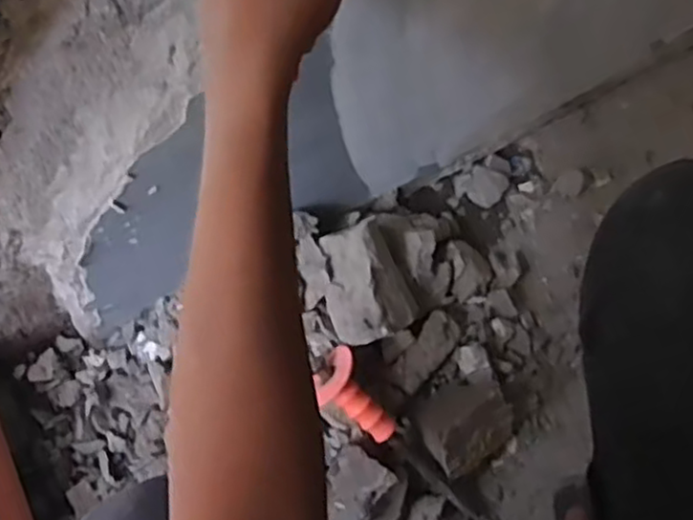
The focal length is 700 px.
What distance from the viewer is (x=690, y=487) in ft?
1.568

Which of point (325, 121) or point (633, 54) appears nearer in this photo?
point (325, 121)

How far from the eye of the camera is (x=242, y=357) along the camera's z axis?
1.041 feet

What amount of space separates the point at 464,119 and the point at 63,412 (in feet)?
1.911

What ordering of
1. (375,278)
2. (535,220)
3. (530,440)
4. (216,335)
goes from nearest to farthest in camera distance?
(216,335) < (375,278) < (530,440) < (535,220)

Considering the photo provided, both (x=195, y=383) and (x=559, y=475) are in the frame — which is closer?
(x=195, y=383)

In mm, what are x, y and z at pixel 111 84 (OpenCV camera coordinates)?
(-185, -138, 544)

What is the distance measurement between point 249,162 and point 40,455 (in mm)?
616

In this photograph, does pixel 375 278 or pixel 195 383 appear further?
pixel 375 278

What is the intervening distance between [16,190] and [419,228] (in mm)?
463

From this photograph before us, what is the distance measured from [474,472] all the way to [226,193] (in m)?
0.604

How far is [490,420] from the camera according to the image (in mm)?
800

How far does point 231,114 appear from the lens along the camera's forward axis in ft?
1.026

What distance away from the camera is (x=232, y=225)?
0.318 m

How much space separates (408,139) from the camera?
31.45 inches

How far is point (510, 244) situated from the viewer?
0.922m

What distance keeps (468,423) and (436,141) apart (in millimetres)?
329

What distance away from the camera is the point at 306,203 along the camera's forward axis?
32.03 inches

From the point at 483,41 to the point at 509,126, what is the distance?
234 millimetres

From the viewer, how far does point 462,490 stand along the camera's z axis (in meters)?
0.794

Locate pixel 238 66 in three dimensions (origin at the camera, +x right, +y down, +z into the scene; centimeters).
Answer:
(-4.8, -8.6, 31.0)

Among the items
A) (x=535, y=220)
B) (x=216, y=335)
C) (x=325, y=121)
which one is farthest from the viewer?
(x=535, y=220)

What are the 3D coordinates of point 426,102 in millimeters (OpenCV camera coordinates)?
(84, -164, 740)
